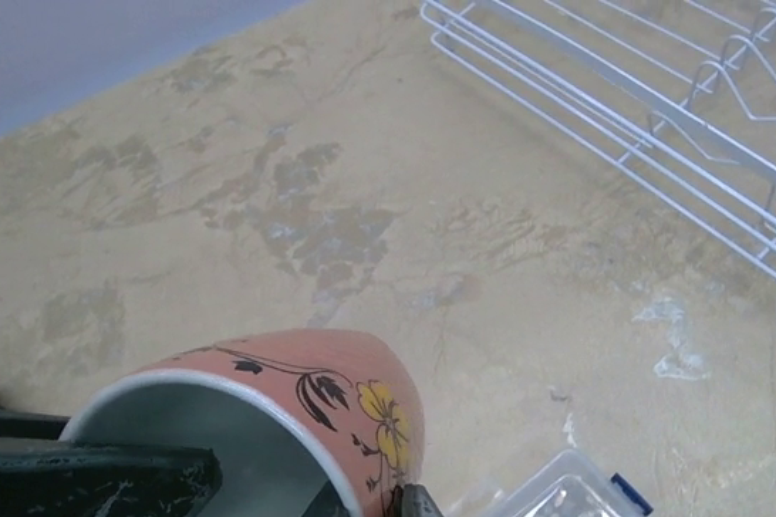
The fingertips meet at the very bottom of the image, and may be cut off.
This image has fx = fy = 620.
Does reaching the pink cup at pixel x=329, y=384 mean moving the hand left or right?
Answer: left
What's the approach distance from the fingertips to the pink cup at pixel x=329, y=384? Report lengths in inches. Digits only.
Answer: 0.6
